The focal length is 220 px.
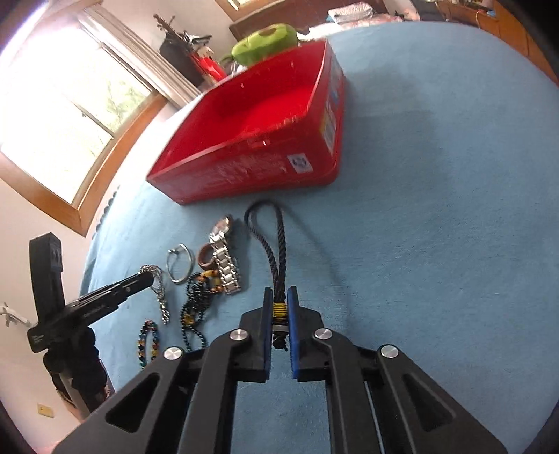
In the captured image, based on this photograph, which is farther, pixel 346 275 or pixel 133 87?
pixel 133 87

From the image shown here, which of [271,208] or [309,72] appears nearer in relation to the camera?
[271,208]

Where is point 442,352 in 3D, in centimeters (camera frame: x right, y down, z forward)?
(9.8, 6.9, 8.7)

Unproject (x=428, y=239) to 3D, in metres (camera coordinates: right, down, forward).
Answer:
(0.100, 0.001, 0.119)

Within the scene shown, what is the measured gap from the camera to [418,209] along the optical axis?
13.1 cm

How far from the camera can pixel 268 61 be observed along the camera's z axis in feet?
0.846

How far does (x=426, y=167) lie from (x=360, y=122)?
0.293ft

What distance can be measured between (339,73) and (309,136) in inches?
6.58

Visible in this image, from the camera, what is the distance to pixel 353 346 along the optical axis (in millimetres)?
69

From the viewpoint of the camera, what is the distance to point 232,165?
0.598ft

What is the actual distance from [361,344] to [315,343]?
0.202 feet

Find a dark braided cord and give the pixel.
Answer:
(275, 244)

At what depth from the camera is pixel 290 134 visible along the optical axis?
0.449 ft

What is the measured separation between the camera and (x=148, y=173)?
25.6cm

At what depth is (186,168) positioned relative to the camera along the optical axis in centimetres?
20.1

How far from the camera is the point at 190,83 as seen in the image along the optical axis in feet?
5.356

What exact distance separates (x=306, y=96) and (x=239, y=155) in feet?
0.601

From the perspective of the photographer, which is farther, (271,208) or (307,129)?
(271,208)
